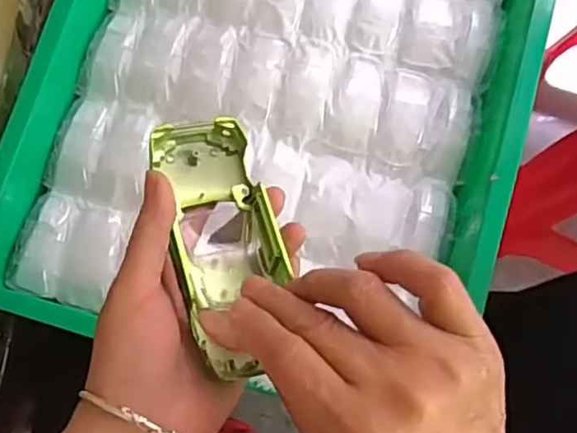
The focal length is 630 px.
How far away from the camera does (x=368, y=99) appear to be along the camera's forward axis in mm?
519

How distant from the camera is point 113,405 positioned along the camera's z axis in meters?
0.26

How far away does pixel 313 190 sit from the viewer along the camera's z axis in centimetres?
49.9

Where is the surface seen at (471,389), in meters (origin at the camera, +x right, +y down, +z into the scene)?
(0.067, 0.064, 0.239)

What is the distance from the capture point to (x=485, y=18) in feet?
1.83

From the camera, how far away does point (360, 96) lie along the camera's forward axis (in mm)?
518

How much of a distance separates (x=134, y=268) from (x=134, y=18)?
12.80 inches

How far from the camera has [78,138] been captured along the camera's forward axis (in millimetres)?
500

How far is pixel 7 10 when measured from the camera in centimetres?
45.1

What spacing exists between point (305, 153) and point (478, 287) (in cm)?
16.4

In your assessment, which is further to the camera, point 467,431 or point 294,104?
point 294,104

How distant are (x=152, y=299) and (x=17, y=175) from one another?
0.774ft

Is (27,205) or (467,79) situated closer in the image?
(27,205)

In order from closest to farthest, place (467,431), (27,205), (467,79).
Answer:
(467,431) < (27,205) < (467,79)

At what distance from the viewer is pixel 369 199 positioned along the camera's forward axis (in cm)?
50.2

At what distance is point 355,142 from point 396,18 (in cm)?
11.5

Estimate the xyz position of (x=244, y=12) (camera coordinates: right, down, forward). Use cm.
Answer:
(-3.9, -16.7, 53.0)

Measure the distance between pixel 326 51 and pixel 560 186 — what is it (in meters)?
0.47

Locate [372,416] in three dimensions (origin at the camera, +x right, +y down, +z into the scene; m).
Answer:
(0.029, 0.070, 0.222)

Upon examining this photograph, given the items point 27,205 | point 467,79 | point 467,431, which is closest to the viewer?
point 467,431

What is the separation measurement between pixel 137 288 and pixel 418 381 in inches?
4.99

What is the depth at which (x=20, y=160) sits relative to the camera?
456mm
